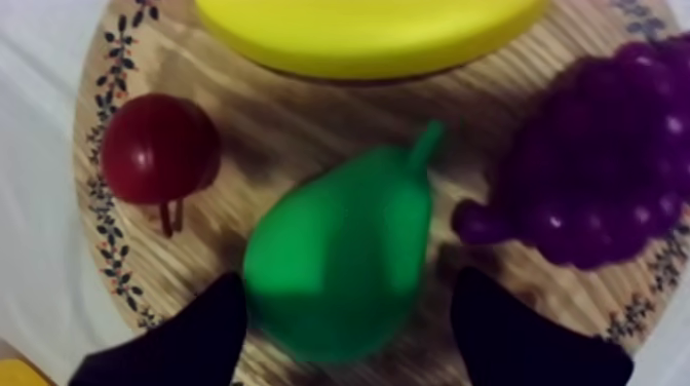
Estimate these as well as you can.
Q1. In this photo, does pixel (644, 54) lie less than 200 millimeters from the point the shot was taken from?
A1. yes

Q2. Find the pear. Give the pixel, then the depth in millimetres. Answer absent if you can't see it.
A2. (339, 257), 121 millimeters

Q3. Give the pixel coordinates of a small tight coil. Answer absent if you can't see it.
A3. absent

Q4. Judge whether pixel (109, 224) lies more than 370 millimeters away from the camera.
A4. no

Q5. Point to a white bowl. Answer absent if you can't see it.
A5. absent

